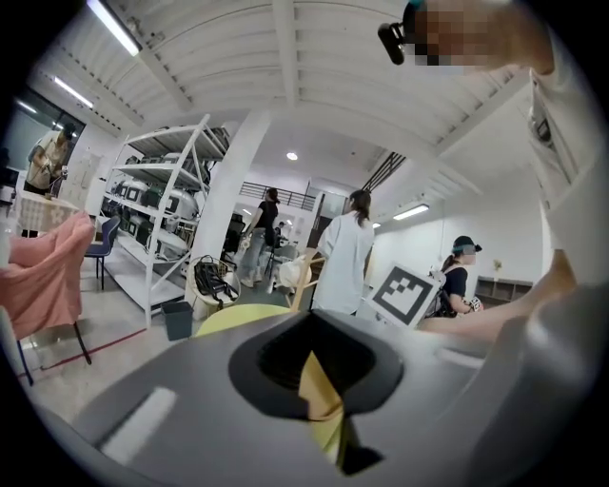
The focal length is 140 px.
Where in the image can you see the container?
[316,385]

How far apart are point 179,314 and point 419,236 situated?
4.38 m

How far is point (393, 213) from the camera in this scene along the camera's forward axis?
3.75m

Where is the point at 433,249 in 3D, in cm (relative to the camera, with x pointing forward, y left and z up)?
(243.4, -268.2, -15.6)

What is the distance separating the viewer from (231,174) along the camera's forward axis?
1.33m

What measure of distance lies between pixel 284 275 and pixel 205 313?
4.226 ft

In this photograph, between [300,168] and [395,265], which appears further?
[300,168]

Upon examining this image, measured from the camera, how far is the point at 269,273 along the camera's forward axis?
282.6 cm

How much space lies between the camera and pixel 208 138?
1.05 m

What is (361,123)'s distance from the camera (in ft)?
4.49

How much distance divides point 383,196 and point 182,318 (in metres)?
3.87

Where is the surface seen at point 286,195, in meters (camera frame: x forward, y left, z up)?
(6.736, 0.915, 2.277)

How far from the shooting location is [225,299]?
108.8 cm

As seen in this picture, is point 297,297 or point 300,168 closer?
point 297,297

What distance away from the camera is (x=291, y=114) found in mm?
1403

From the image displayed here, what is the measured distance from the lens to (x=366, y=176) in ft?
20.85

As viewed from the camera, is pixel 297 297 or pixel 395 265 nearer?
pixel 395 265

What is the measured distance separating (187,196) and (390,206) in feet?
13.29
